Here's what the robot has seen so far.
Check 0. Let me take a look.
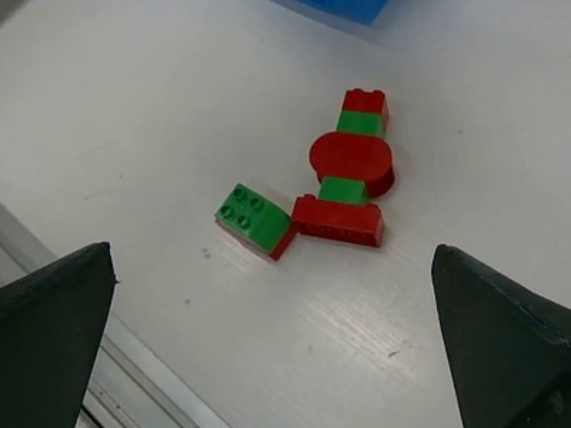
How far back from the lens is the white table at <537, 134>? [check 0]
42.0 centimeters
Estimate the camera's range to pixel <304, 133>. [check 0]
47.1 centimeters
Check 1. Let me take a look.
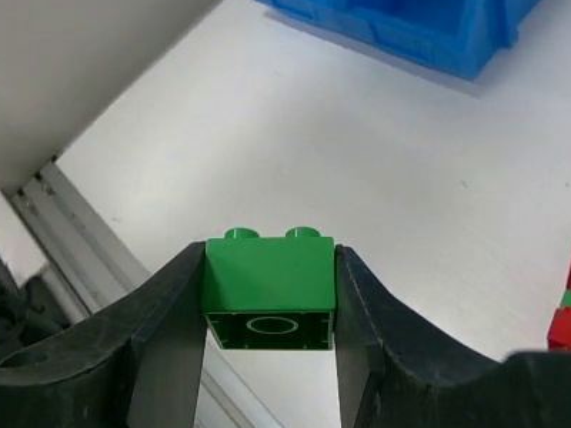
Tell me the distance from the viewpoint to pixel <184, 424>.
11.6 centimeters
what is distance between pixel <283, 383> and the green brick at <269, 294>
32.6 centimeters
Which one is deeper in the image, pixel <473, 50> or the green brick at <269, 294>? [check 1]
pixel <473, 50>
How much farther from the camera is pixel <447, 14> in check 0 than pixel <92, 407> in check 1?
41.6 centimeters
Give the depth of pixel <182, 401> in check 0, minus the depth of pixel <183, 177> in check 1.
-17.5 centimeters
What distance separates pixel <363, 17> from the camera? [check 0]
46.8 centimeters
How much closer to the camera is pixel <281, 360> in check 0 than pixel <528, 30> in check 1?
10.4 centimeters
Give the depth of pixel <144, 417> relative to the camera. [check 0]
42.3 centimeters
